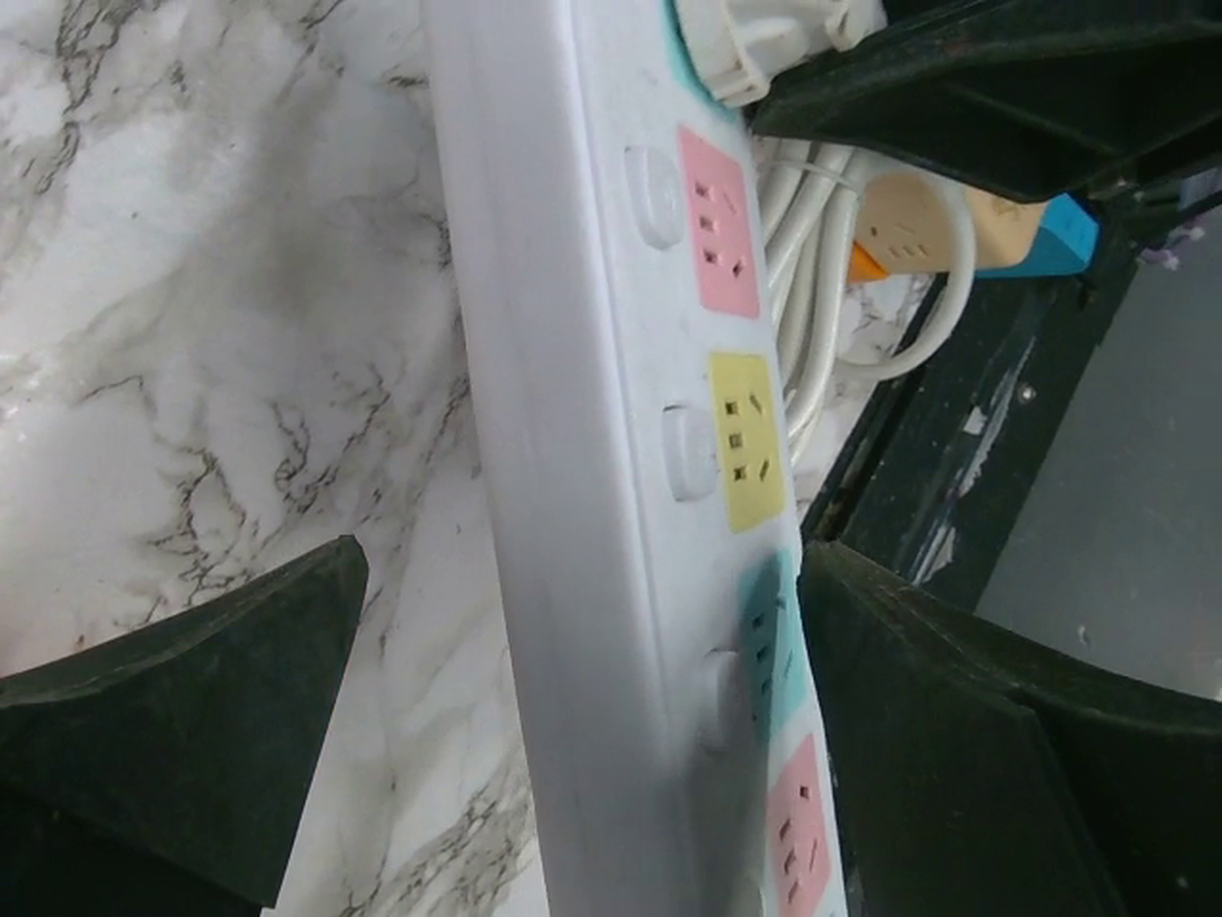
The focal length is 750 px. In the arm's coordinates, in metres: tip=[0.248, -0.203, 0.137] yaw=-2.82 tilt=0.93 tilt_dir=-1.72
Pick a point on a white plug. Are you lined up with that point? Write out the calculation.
White plug: pixel (739, 39)
Where the gripper would land if lowered vertically: (584, 561)
Error right in the picture ≈ 0.022 m
Error up in the picture ≈ 0.097 m
Picture right, in the arm's axes = (cos(yaw), sin(yaw)) = (cos(-2.82), sin(-2.82)) = (-0.949, -0.316)
Picture up, in the arm's axes = (-sin(yaw), cos(yaw)) = (0.316, -0.949)
Move = error right × picture right + error up × picture up = 0.022 × (-0.949, -0.316) + 0.097 × (0.316, -0.949) = (0.010, -0.099) m
Target = tip + move = (0.248, -0.203) + (0.010, -0.099) = (0.258, -0.302) m
Distance to move = √(0.010² + (-0.099)²) = 0.100 m
Lined up (within 0.02 m)? 0.100 ≥ 0.02, so no
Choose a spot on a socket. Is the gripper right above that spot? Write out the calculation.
Socket: pixel (749, 444)
Where the gripper would land if lowered vertically: (584, 561)
Error right in the picture ≈ 0.025 m
Error up in the picture ≈ 0.023 m
Picture right, in the arm's axes = (cos(yaw), sin(yaw)) = (cos(-2.82), sin(-2.82)) = (-0.949, -0.316)
Picture up, in the arm's axes = (-sin(yaw), cos(yaw)) = (0.316, -0.949)
Move = error right × picture right + error up × picture up = 0.025 × (-0.949, -0.316) + 0.023 × (0.316, -0.949) = (-0.016, -0.030) m
Target = tip + move = (0.248, -0.203) + (-0.016, -0.030) = (0.232, -0.233) m
Distance to move = √((-0.016)² + (-0.030)²) = 0.034 m
Lined up (within 0.02 m)? 0.034 ≥ 0.02, so no
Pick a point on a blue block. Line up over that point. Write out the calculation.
Blue block: pixel (1062, 249)
Where the gripper would land if lowered vertically: (584, 561)
Error right in the picture ≈ 0.244 m
Error up in the picture ≈ 0.094 m
Picture right, in the arm's axes = (cos(yaw), sin(yaw)) = (cos(-2.82), sin(-2.82)) = (-0.949, -0.316)
Picture up, in the arm's axes = (-sin(yaw), cos(yaw)) = (0.316, -0.949)
Move = error right × picture right + error up × picture up = 0.244 × (-0.949, -0.316) + 0.094 × (0.316, -0.949) = (-0.202, -0.166) m
Target = tip + move = (0.248, -0.203) + (-0.202, -0.166) = (0.046, -0.369) m
Distance to move = √((-0.202)² + (-0.166)²) = 0.261 m
Lined up to begin with (within 0.02 m)? 0.261 ≥ 0.02, so no
